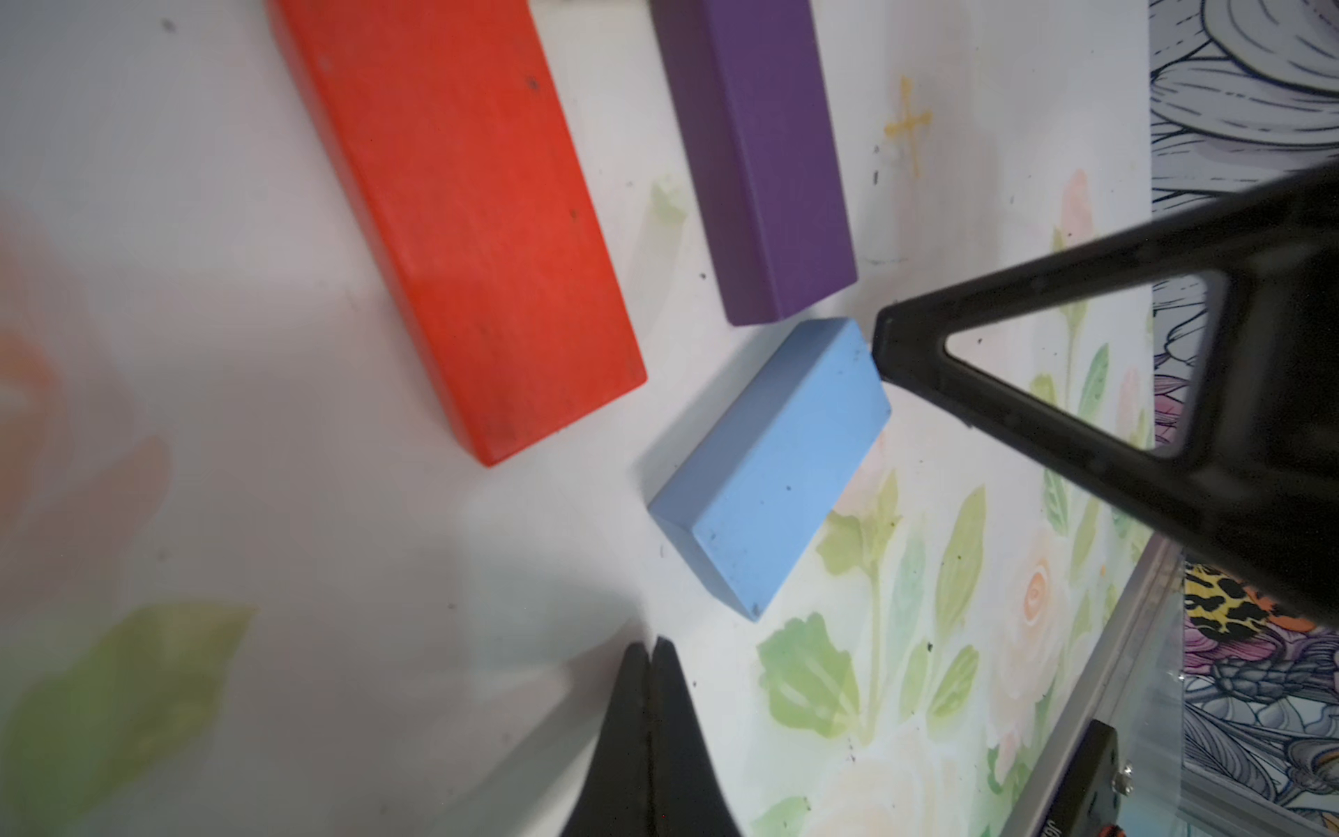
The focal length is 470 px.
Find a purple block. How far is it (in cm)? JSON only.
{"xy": [736, 47], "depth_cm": 8.3}
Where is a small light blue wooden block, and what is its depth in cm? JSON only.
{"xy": [741, 507], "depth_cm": 9.1}
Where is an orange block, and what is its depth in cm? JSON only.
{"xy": [425, 82], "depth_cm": 5.7}
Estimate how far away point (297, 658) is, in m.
0.067
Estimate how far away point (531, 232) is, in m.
0.065
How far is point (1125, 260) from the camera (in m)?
0.086
